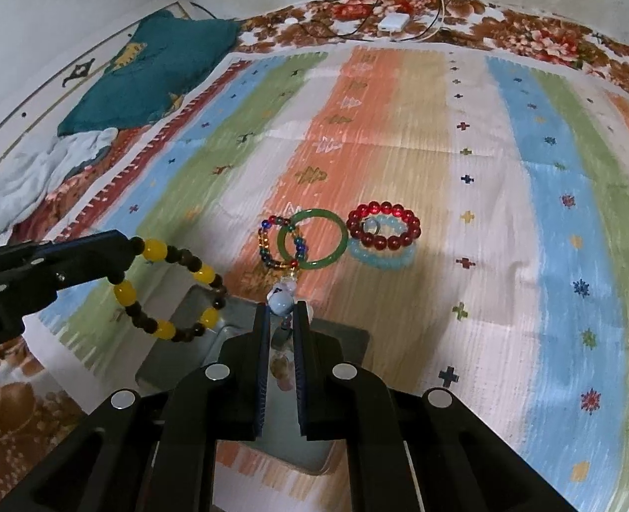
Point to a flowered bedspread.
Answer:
(534, 35)

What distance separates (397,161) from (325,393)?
0.342m

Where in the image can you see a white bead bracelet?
(278, 300)

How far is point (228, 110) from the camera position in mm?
550

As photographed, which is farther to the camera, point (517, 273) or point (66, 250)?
point (517, 273)

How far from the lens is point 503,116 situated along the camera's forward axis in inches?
14.96

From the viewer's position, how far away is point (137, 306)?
0.141m

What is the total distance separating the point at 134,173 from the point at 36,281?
49.3 cm

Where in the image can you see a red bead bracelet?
(383, 223)

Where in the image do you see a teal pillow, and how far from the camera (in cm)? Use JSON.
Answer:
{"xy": [147, 74], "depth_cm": 62.0}

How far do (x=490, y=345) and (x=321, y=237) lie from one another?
0.195 meters

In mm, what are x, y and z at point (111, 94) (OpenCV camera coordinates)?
(-547, -440, 611)

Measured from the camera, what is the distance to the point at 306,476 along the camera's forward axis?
0.182m

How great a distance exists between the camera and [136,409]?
59 mm

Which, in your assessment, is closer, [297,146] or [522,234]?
[522,234]

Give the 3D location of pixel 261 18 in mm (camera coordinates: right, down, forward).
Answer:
(-175, -869, 862)

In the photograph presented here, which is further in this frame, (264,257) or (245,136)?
(245,136)

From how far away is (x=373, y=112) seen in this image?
443mm

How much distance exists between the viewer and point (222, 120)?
527mm

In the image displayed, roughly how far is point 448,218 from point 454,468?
0.287m

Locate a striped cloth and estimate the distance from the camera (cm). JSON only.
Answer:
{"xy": [534, 214], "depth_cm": 27.3}

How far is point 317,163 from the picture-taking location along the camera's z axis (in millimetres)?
388

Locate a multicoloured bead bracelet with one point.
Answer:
(267, 238)
